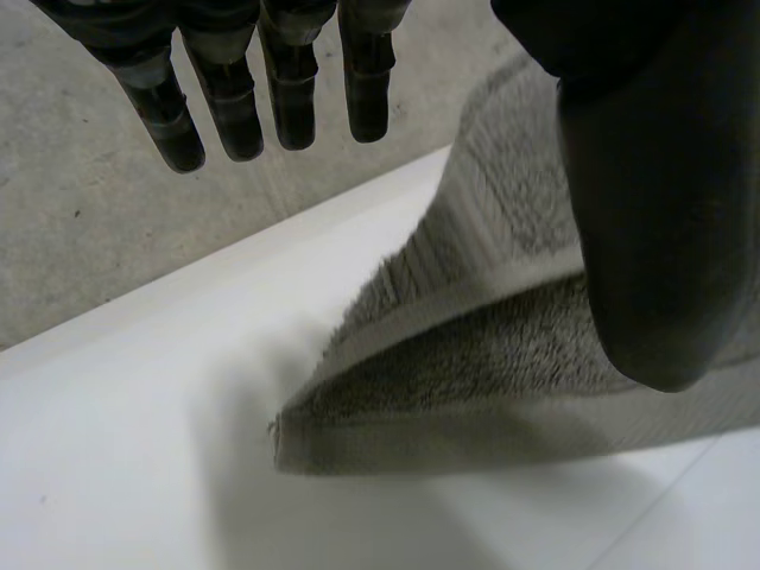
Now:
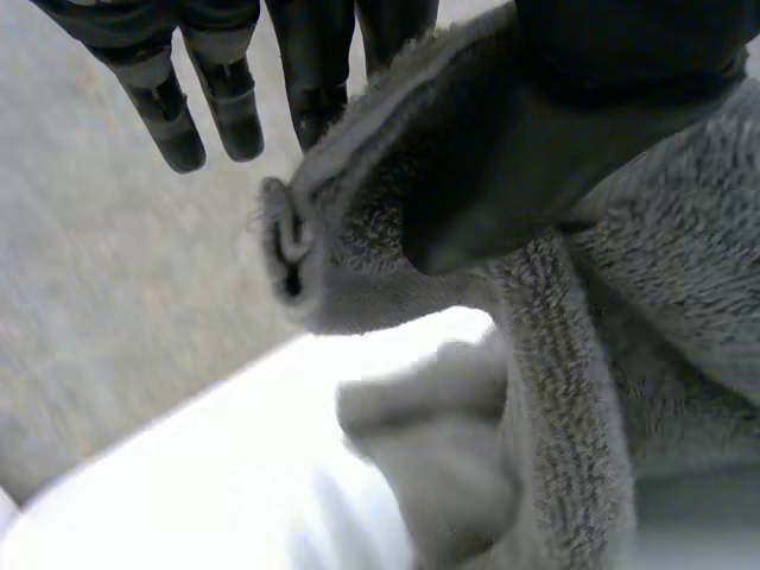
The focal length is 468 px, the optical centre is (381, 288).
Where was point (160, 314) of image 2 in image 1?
out of view
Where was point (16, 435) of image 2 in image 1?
out of view
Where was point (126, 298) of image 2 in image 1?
out of view
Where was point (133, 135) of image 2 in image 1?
out of view
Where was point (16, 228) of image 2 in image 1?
out of view
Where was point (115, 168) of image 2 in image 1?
out of view
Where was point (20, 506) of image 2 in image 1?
out of view
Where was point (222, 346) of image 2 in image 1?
[45, 287]
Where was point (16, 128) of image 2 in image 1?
out of view
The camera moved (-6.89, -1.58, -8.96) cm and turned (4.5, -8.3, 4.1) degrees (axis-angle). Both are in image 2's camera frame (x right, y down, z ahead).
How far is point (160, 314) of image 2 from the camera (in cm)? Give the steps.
Same point in image 1: out of view, so can't triangulate
Depth by eye: about 60.0 cm
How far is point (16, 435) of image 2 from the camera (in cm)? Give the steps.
Same point in image 1: out of view, so can't triangulate
Depth by eye: about 55.6 cm
